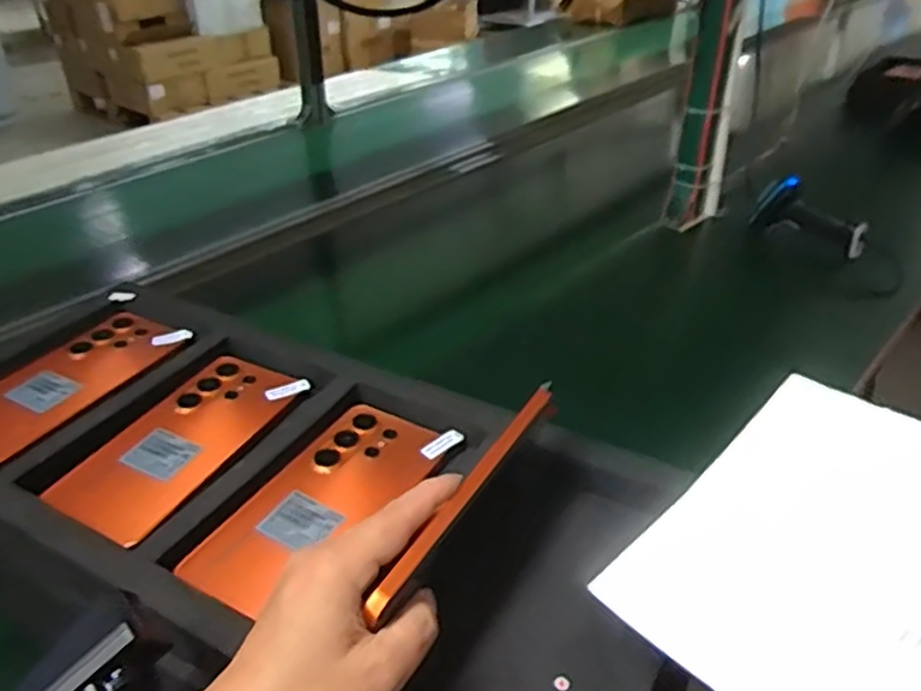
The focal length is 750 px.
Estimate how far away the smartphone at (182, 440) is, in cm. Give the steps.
Edges: (83, 524), (265, 368)
Actual size across the line of sight ≈ 15.4 cm
Apparent size = √((265 − 83)² + (524 − 368)²) = 240 px
Distance = focal length × actual size ÷ apparent size = 750 × 15.4 ÷ 240 = 48.1 cm
